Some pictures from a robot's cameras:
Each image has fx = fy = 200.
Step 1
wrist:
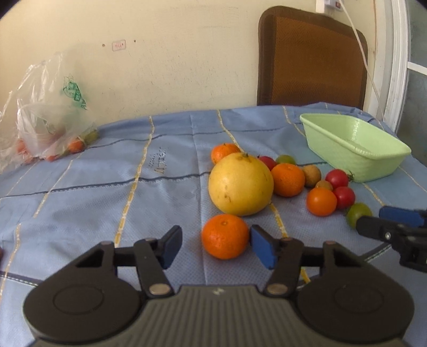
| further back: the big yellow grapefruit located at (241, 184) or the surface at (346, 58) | The surface at (346, 58) |
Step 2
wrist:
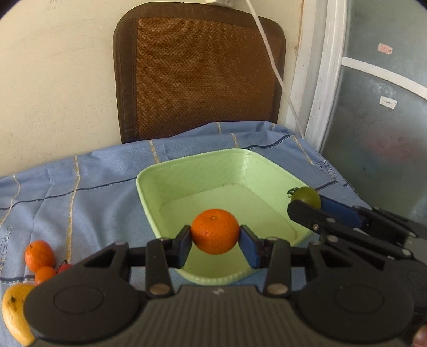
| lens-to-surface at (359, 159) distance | 38 cm |
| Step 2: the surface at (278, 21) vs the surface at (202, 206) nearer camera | The surface at (202, 206) |
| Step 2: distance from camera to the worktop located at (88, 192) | 27 cm |
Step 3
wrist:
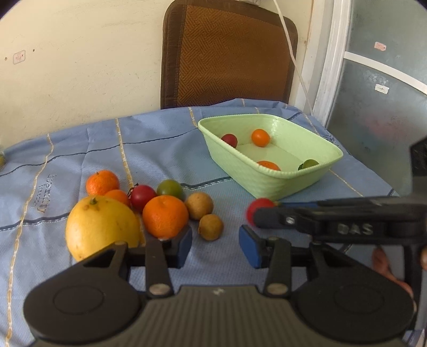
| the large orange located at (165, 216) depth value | 16 cm |
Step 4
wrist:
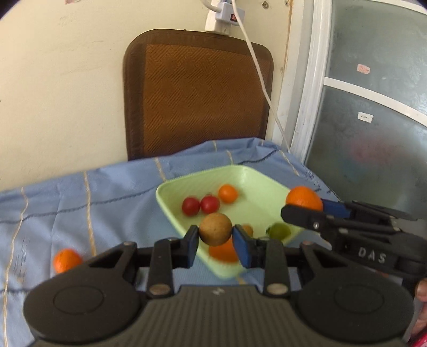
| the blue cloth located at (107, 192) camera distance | 34 cm |
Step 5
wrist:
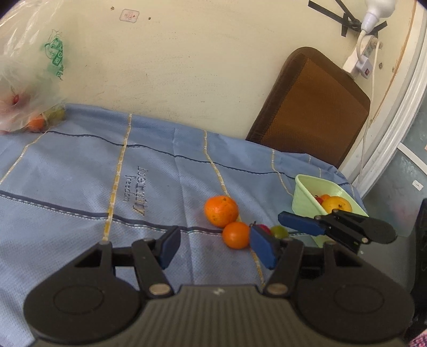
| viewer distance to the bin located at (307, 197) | 29 cm |
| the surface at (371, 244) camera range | 15 cm |
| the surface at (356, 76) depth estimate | 37 cm |
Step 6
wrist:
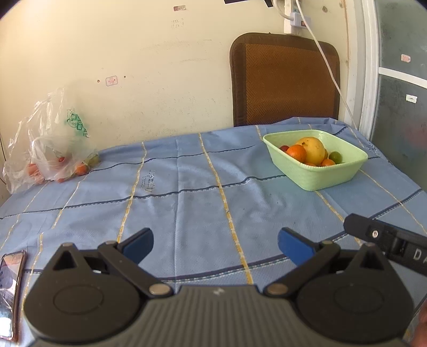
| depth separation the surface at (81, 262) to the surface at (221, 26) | 34 cm |
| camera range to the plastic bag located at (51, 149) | 37 cm |
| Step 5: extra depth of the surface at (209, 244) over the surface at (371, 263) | 7 cm |
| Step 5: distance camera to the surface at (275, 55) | 34 cm |
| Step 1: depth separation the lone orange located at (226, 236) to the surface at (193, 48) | 23 cm |
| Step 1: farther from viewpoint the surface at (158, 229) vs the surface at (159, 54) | The surface at (159, 54) |
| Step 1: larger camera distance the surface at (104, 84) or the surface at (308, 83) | The surface at (308, 83) |
